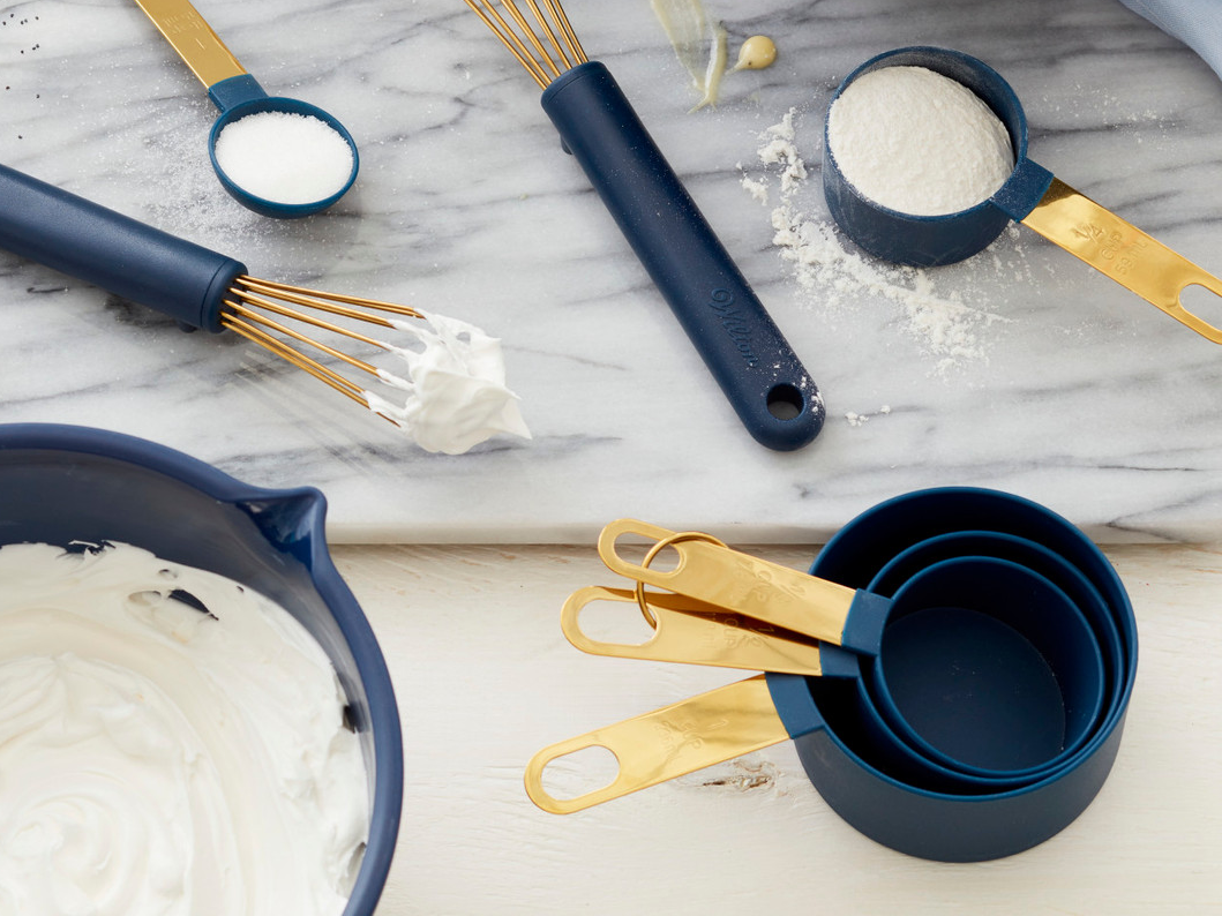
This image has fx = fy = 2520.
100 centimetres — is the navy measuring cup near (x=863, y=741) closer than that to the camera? yes
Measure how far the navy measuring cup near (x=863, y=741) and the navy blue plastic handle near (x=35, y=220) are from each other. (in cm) 25.4 centimetres
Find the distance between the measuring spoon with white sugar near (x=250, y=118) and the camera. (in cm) 69.3 centimetres
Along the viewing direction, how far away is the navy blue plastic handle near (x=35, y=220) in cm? 67.3 centimetres
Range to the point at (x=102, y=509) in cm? 61.7 centimetres
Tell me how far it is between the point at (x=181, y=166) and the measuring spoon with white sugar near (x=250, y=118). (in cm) 2.4 centimetres
